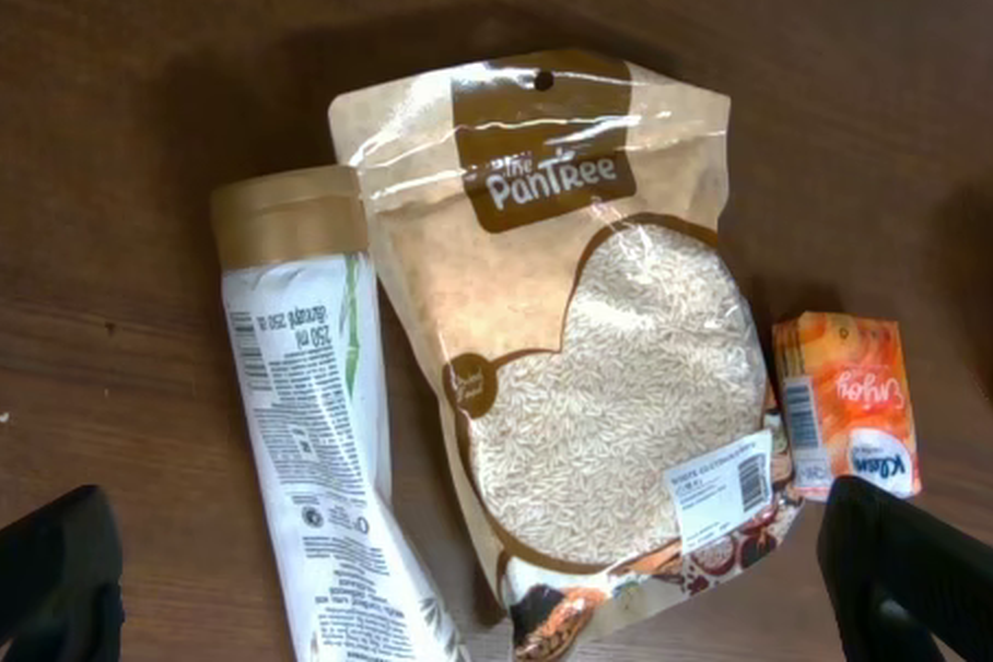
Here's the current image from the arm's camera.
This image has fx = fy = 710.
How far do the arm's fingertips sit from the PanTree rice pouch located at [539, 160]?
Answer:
Estimated at 7.7 inches.
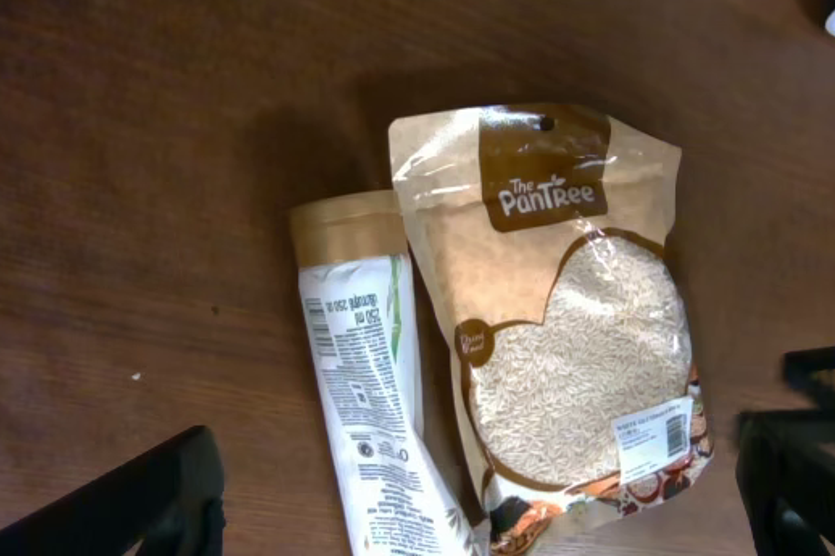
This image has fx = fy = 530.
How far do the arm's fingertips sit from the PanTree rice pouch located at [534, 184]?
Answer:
Estimated at 7.7 inches.
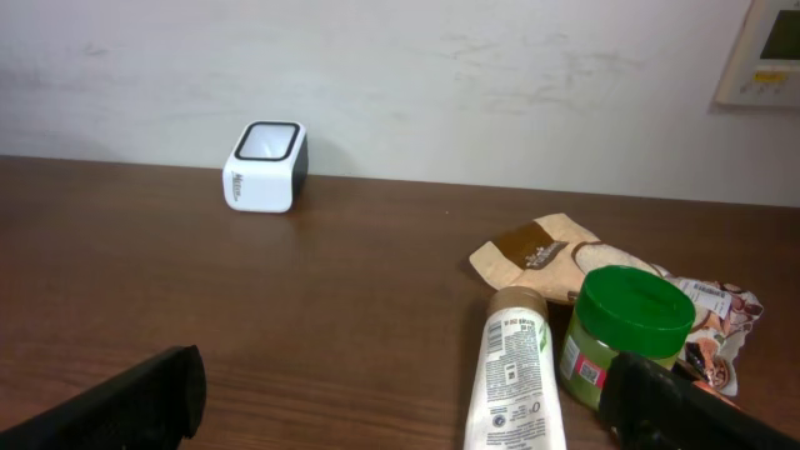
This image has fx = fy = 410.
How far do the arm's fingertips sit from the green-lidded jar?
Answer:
Estimated at 8.6 inches.
